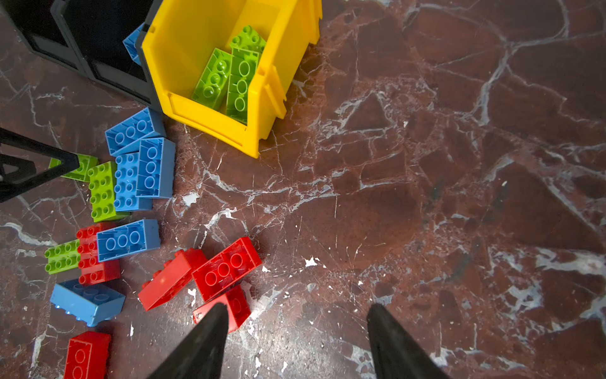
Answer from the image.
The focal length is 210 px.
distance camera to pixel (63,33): 23.3 centimeters
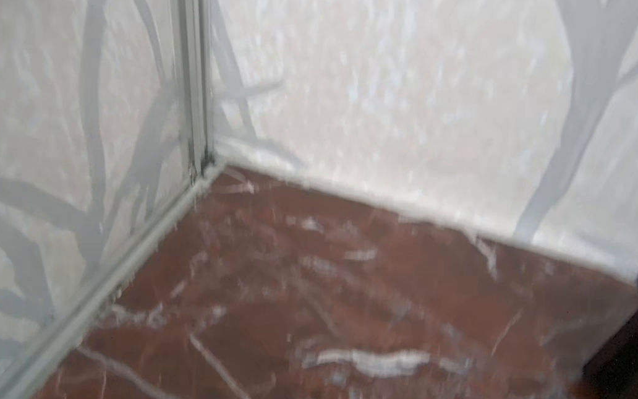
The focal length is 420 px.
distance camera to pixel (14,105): 27.6 centimeters
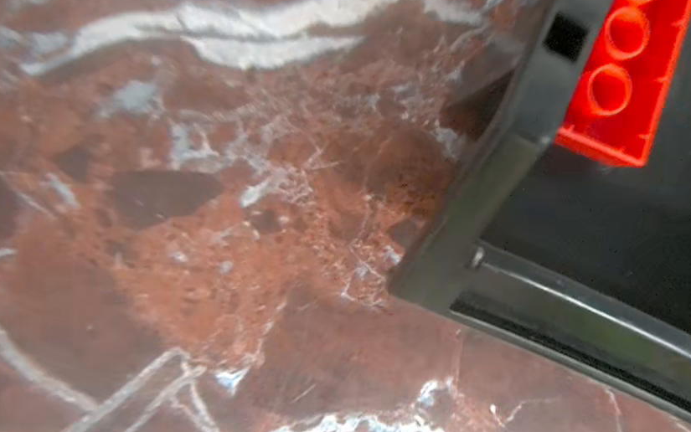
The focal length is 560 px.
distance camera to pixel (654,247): 16.8 centimeters
